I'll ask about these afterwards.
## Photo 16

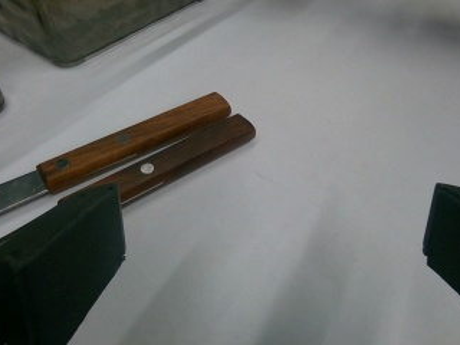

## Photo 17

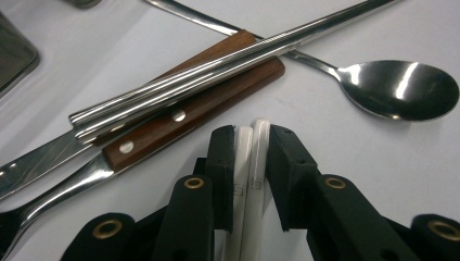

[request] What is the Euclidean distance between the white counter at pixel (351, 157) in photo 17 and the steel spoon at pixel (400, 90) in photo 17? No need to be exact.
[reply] It's about 42 mm.
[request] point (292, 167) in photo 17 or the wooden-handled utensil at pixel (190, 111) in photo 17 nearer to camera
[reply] I'd say point (292, 167) in photo 17.
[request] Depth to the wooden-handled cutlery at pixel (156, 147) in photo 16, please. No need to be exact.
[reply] Estimated at 157 mm.
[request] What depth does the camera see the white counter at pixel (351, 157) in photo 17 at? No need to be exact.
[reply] Around 115 mm.
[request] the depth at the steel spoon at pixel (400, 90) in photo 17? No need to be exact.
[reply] That's 117 mm.
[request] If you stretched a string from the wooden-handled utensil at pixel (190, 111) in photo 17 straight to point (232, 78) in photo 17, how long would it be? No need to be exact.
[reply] Somewhere around 27 mm.
